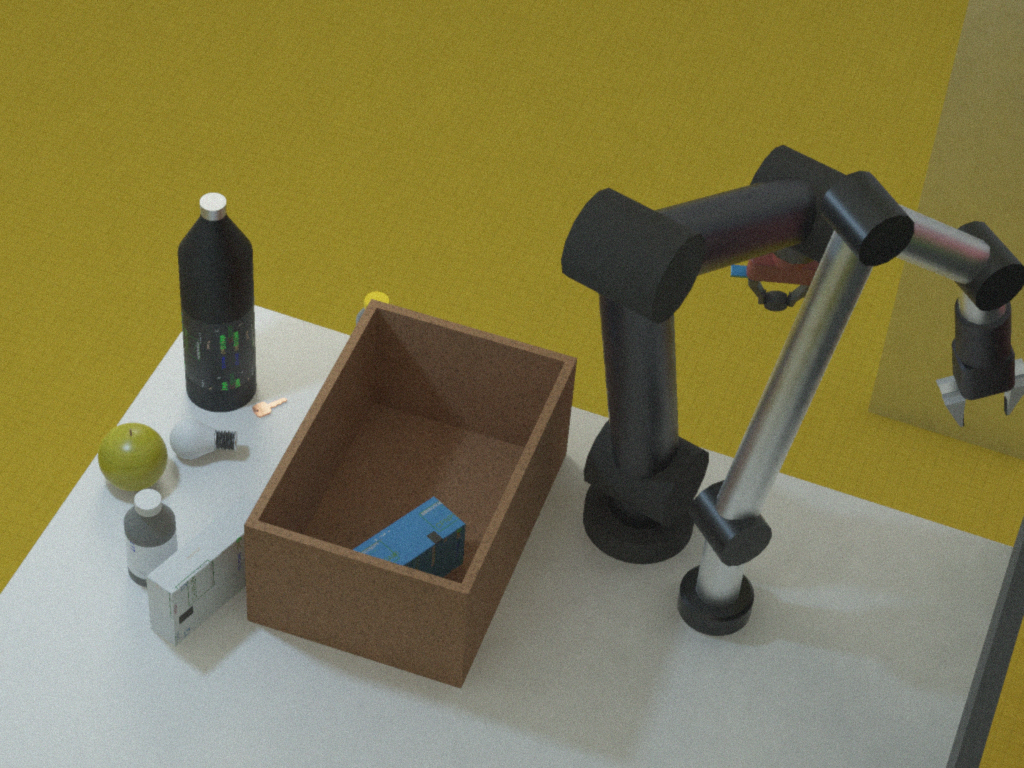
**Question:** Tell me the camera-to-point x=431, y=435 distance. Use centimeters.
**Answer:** 291 centimeters

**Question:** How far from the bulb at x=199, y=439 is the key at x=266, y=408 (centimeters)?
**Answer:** 12 centimeters

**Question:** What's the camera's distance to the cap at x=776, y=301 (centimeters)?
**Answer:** 288 centimeters

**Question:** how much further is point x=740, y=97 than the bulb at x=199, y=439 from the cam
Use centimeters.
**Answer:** 195 centimeters

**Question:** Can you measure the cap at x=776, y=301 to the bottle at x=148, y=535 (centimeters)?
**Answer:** 81 centimeters

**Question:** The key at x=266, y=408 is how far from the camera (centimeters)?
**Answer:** 292 centimeters

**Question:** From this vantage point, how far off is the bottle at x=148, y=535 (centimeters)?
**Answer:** 266 centimeters

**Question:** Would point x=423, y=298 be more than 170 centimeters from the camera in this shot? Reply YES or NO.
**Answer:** YES

